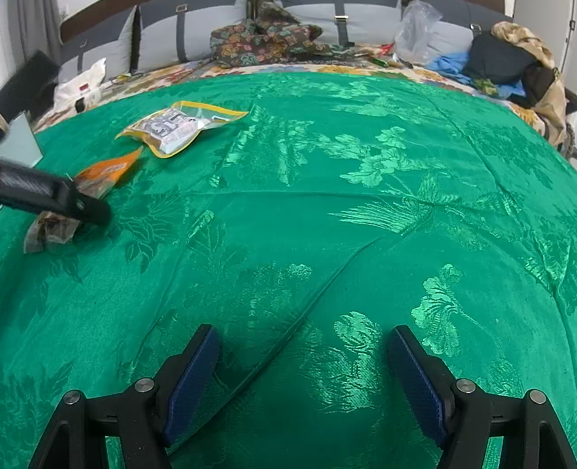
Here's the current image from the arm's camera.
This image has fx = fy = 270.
camera range to point 154,82: 0.78 m
depth at point 328,307: 0.12 m
extra camera distance point 258,79 compared to point 522,159: 0.16 m
point 119,378 or point 193,396 nearer camera: point 193,396
